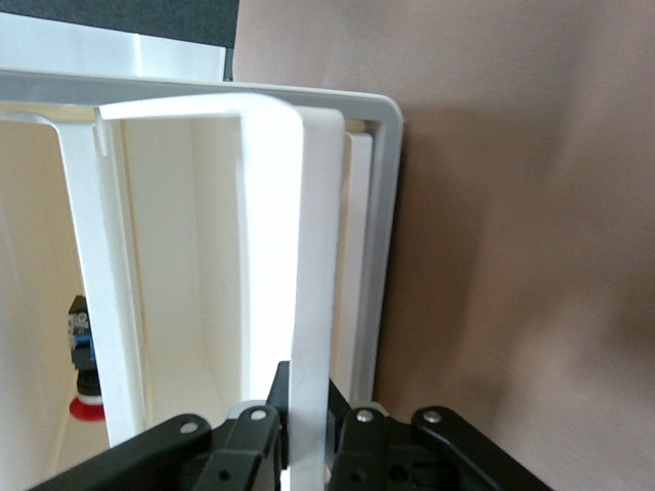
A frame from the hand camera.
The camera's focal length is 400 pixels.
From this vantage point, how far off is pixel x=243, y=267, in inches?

10.1 in

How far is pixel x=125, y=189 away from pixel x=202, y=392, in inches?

8.7 in

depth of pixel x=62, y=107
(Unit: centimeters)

16.0 cm

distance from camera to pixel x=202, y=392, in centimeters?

37.9 cm

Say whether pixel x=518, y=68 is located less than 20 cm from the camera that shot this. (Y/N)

Y

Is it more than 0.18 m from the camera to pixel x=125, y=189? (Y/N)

Y

